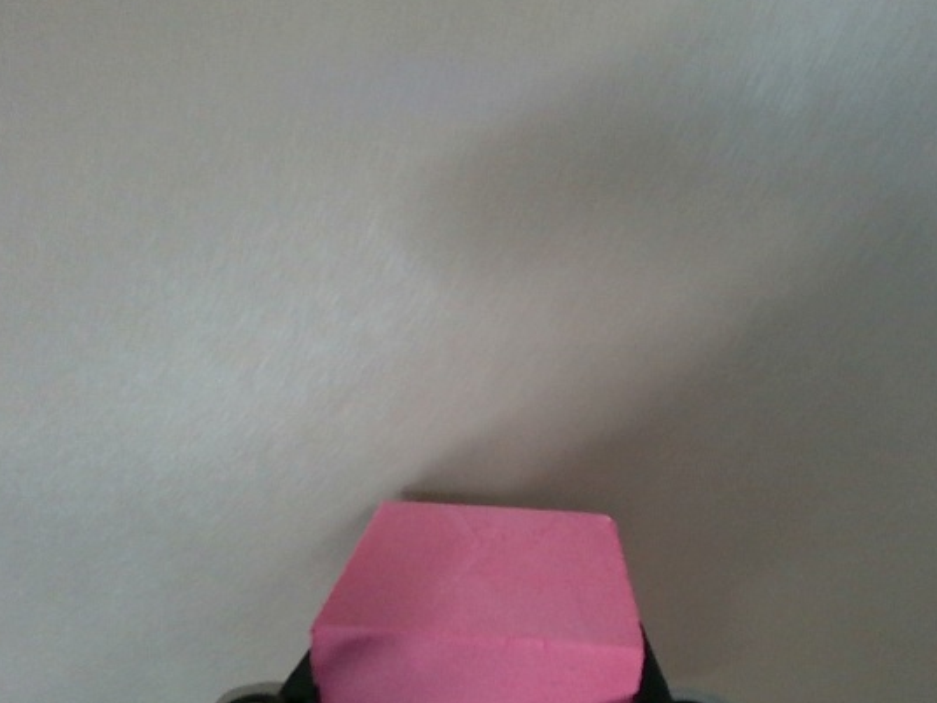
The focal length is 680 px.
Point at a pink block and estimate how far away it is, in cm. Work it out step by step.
Location: (478, 642)
Opposite edges: (313, 664), (642, 664)
Size in pixels = 642 - 313 = 329 px
True size: about 6.0 cm
Distance = focal length * true size / size in pixels = 680 * 6.0 / 329 = 12.4 cm
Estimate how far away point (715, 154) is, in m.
0.164
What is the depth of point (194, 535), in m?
0.186
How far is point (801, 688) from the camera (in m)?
0.195
